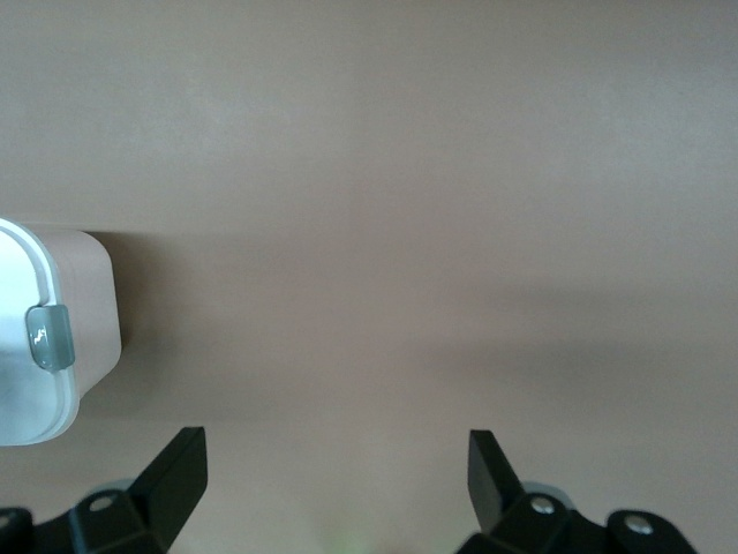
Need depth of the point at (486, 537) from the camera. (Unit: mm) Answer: 93 millimeters
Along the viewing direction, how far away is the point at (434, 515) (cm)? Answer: 64.3 centimeters
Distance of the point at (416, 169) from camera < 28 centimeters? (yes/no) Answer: no
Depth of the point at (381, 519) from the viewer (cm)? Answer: 64.7 centimeters
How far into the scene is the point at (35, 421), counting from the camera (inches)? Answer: 17.2 inches
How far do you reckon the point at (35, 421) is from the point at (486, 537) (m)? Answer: 0.502 meters
